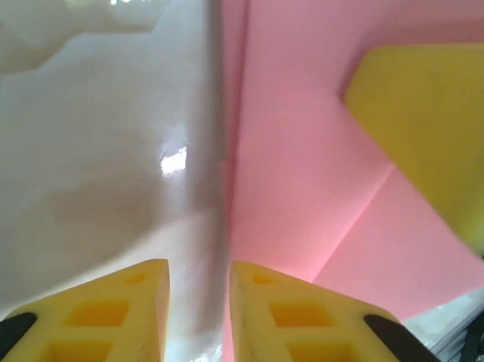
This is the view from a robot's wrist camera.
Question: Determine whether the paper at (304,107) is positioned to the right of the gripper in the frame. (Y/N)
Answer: Y

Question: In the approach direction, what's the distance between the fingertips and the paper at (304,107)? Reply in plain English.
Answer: The forward distance from the fingertips along the approach axis to the paper at (304,107) is 31 millimeters.

